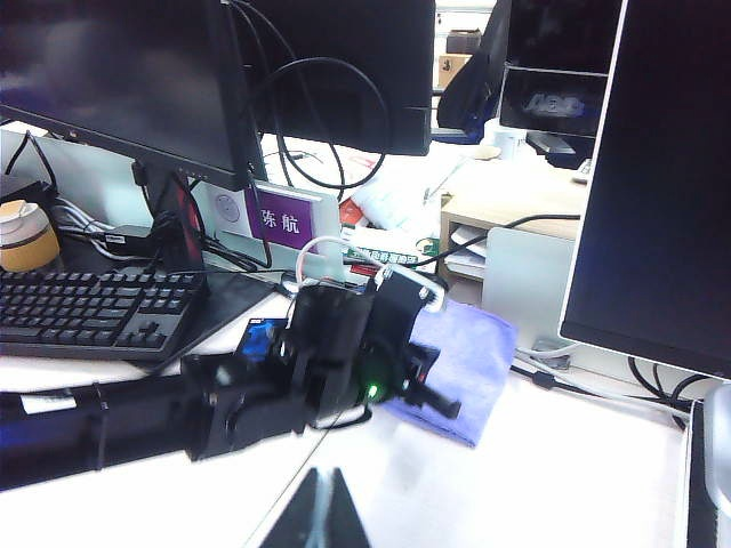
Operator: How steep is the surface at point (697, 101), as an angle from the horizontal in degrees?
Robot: about 88 degrees
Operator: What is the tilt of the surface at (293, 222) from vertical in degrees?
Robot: about 5 degrees
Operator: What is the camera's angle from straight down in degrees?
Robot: about 56 degrees
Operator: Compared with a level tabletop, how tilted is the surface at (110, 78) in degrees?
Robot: about 89 degrees
